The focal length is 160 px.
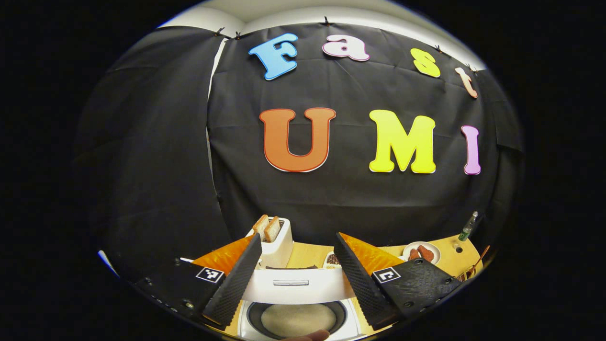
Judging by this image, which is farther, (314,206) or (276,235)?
(314,206)

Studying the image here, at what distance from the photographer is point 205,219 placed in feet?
1.781

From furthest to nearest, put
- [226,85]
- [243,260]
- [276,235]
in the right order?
[226,85], [276,235], [243,260]

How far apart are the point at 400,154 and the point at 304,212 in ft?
1.568

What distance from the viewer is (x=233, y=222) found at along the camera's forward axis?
0.681m

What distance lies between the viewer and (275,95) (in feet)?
1.840

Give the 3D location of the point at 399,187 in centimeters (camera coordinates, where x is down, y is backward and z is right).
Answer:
(8.0, -53.4, 39.6)

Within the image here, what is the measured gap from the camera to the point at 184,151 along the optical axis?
45.9 cm

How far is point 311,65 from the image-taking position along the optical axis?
500 mm

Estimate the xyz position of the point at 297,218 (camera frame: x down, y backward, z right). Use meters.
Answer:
(0.227, -0.613, -0.023)

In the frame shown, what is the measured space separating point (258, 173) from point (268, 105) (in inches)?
12.88

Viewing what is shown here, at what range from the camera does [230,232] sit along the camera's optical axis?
68.0 cm

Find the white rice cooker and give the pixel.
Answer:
(298, 305)

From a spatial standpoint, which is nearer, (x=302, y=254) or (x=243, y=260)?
(x=243, y=260)

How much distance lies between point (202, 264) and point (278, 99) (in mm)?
641

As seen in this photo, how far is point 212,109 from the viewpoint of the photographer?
560 millimetres

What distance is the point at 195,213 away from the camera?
19.76 inches

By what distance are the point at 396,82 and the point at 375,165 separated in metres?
0.427
